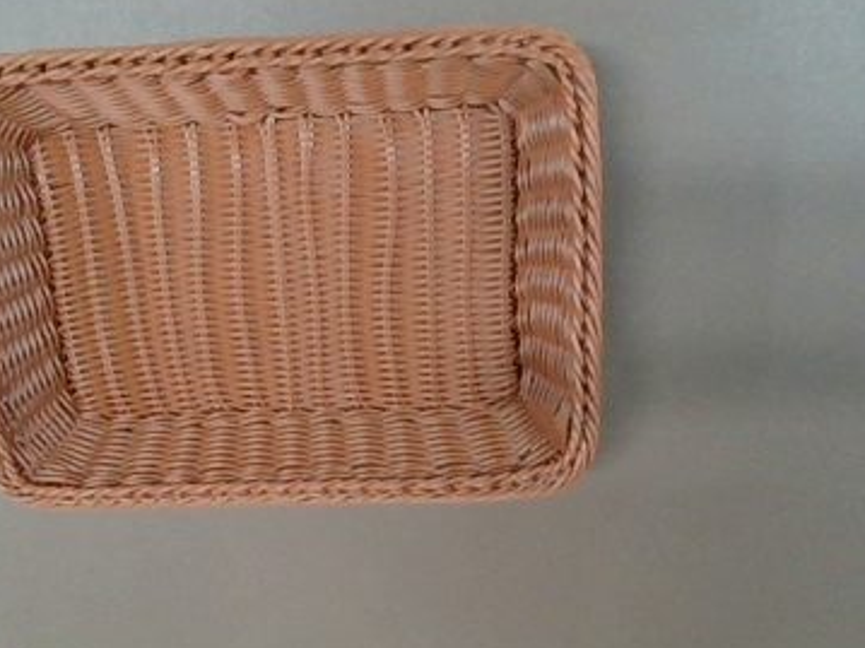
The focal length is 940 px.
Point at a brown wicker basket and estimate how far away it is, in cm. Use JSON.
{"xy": [254, 271], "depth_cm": 54.8}
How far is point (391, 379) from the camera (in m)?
0.562
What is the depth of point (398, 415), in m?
0.563
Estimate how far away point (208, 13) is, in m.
0.516
